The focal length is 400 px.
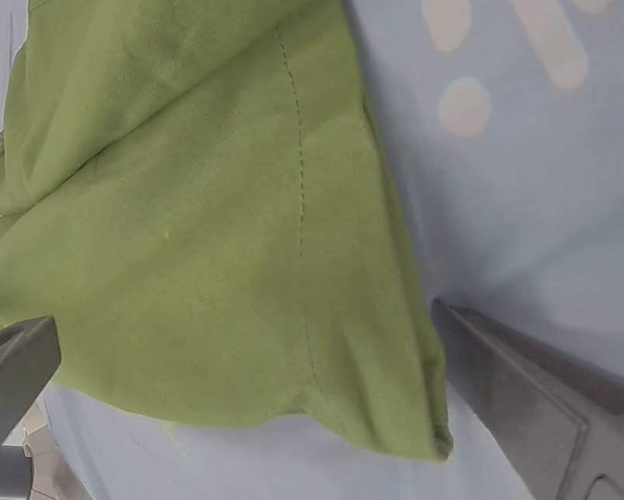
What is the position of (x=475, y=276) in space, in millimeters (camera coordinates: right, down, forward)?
(34, 7, 86)

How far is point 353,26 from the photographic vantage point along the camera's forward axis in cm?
8.0

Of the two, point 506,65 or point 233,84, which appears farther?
point 233,84

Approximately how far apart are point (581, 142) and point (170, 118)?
106 millimetres

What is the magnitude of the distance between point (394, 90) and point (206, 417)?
0.355 ft

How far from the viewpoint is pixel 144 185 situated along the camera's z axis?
12.5 cm

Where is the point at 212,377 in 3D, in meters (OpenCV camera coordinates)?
(-0.029, 0.039, 0.122)

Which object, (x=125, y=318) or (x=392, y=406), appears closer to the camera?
(x=392, y=406)

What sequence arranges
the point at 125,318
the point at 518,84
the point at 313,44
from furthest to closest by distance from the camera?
1. the point at 125,318
2. the point at 313,44
3. the point at 518,84

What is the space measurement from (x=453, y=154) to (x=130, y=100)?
0.313ft

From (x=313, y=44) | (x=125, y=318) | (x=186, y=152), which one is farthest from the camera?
(x=125, y=318)

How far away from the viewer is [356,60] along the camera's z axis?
0.08 m

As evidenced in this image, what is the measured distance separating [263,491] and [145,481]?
0.15 metres

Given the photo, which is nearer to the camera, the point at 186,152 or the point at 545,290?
the point at 545,290

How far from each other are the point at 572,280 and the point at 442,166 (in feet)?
0.11

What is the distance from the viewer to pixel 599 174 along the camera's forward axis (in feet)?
0.20

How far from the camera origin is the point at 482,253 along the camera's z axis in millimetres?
82

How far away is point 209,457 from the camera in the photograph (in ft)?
0.57

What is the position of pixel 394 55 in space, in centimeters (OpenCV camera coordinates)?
(1.8, -3.8, 7.6)

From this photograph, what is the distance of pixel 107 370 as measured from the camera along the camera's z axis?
0.522 ft

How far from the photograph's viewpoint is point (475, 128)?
72 mm

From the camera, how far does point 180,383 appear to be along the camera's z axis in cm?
13.0
